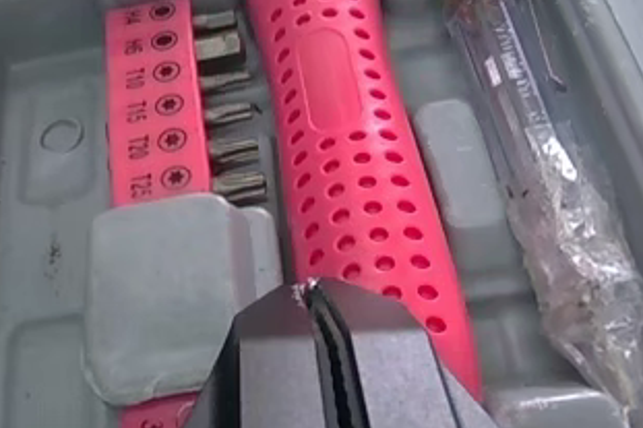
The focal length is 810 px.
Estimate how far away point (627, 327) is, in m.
0.109
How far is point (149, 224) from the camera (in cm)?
12.4
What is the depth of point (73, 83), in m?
0.156
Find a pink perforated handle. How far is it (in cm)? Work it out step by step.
Pixel: (360, 209)
Edges: (285, 203), (423, 165)
Apparent size = √((423 - 285)² + (203 - 165)²) = 143 px
Actual size ≈ 2.2 cm
Depth = focal length · actual size / apparent size = 810 · 2.2 / 143 = 12.5 cm
